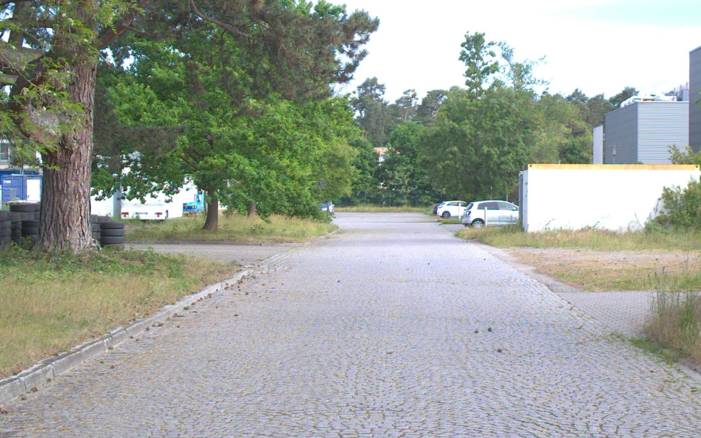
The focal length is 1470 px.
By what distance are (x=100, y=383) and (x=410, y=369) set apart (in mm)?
2878

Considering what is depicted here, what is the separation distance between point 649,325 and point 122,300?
694 centimetres

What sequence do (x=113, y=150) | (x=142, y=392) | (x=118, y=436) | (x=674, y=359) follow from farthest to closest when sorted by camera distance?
(x=113, y=150) → (x=674, y=359) → (x=142, y=392) → (x=118, y=436)

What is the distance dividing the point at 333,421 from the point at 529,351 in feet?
18.2

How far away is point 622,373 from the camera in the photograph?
46.3 ft

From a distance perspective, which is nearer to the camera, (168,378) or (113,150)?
(168,378)

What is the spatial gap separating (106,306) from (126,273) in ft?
20.9

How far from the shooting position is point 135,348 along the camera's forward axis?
16.6m

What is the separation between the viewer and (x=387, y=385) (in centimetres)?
1267

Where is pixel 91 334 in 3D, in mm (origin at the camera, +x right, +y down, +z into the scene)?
(-2809, 1241, 16028)

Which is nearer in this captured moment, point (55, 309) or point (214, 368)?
point (214, 368)

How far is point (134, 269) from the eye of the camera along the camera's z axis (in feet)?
87.6

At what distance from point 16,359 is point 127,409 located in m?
2.08

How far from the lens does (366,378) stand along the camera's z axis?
1314 cm

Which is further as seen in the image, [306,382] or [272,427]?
[306,382]

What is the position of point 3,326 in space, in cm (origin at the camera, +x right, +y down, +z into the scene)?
(-353, 109, 1505)

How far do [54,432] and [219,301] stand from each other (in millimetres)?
12979

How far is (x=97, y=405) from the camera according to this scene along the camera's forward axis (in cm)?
1178

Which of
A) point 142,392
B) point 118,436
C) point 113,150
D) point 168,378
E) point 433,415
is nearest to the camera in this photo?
point 118,436

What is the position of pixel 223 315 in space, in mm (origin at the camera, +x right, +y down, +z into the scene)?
(-1792, 1352, 20805)

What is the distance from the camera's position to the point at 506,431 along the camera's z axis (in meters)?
10.3

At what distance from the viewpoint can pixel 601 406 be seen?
462 inches

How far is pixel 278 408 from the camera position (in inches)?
446
